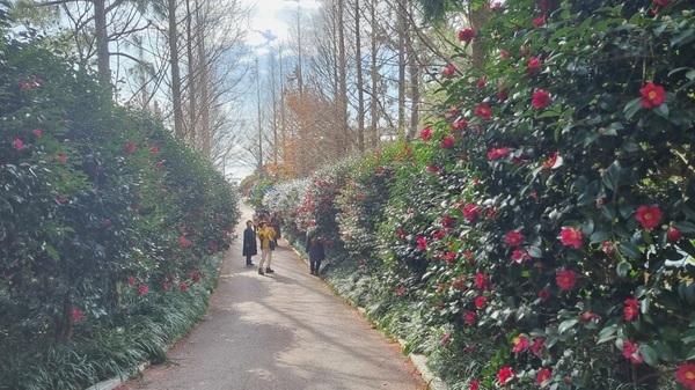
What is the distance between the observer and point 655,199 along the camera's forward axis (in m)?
2.38

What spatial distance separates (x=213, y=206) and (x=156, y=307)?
663cm

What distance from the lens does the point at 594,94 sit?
252 centimetres

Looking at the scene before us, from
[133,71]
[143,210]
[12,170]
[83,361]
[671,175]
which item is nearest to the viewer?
[671,175]

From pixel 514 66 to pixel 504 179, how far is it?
24.3 inches

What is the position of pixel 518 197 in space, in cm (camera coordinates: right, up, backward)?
(90, -1, -298)

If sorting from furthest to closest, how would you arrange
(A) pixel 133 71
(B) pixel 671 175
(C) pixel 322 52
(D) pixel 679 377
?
(C) pixel 322 52, (A) pixel 133 71, (B) pixel 671 175, (D) pixel 679 377

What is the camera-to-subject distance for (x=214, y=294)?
12828 mm

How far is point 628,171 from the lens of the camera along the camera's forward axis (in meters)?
2.34

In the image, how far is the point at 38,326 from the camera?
6051mm

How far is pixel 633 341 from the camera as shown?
237 centimetres

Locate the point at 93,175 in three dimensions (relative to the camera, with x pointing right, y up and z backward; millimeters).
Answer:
(-2693, 209, -6008)

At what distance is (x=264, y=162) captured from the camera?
53031mm

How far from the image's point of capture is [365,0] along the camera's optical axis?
1495cm

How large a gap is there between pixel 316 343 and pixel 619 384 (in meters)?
5.40

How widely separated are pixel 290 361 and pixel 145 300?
8.23 ft

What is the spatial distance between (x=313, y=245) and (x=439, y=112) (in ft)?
39.1

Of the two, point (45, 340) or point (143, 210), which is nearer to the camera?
point (45, 340)

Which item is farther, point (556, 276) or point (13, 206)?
point (13, 206)

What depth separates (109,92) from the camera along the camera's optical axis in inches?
257

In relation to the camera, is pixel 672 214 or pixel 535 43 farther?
pixel 535 43

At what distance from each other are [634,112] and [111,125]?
577 centimetres

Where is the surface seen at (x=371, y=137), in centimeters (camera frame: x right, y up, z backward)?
(83, 201, -1972)
